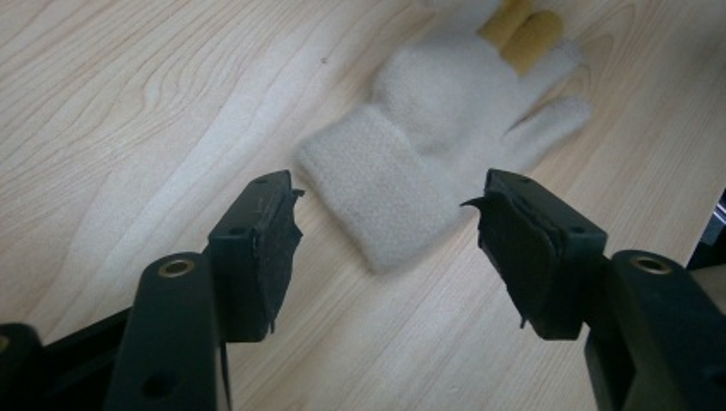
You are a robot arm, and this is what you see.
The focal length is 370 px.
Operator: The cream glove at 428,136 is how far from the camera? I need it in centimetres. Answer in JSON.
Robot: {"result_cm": 20.8}
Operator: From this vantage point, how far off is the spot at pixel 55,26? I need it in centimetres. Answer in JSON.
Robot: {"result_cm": 18.4}
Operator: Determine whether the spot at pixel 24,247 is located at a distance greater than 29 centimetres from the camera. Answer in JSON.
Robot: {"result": false}
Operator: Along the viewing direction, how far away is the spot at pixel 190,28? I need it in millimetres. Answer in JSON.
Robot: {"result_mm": 198}
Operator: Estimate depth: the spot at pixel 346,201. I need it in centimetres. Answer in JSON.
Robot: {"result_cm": 18.8}
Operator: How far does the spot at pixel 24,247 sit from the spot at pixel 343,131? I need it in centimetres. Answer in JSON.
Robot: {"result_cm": 15.0}
